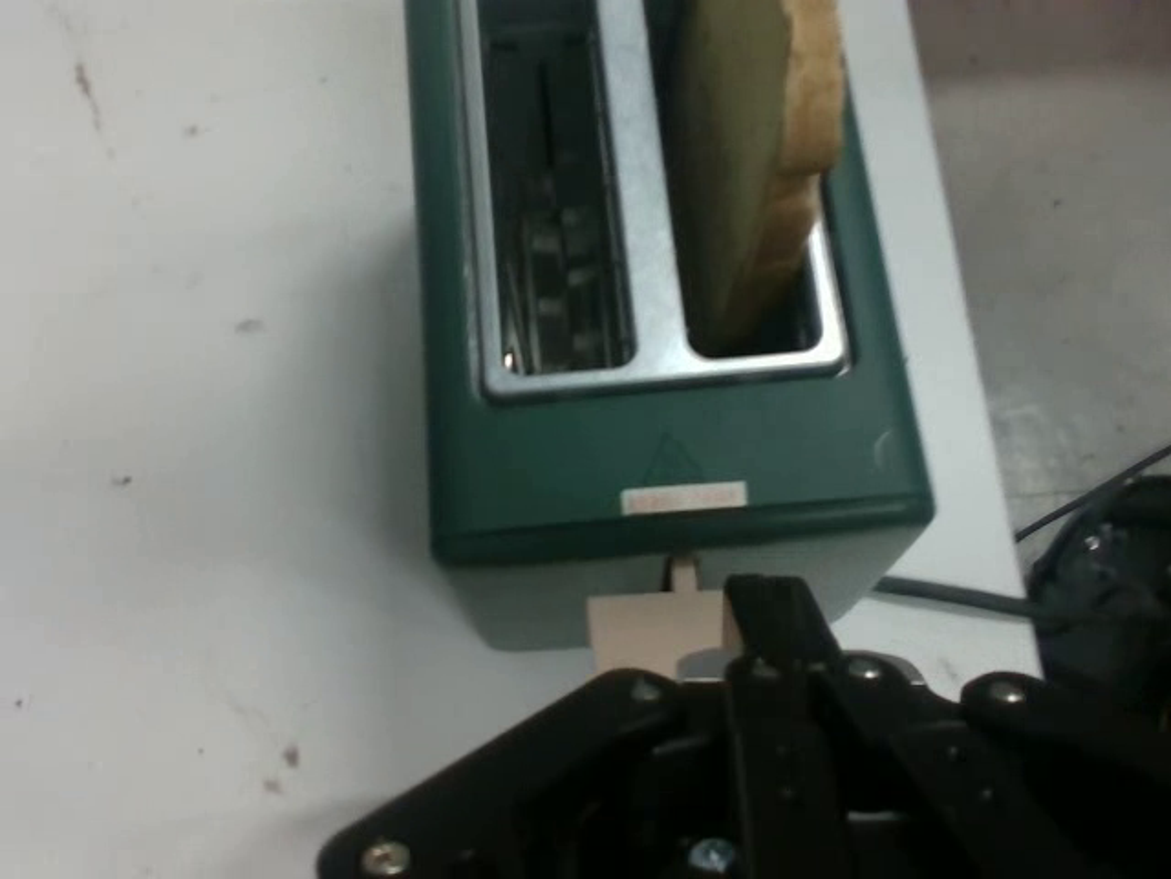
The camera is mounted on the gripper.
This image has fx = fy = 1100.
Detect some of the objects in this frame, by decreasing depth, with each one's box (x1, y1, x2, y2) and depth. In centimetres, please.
1. bread slice: [664, 0, 845, 355], 28.5 cm
2. green toaster: [406, 0, 933, 613], 27.9 cm

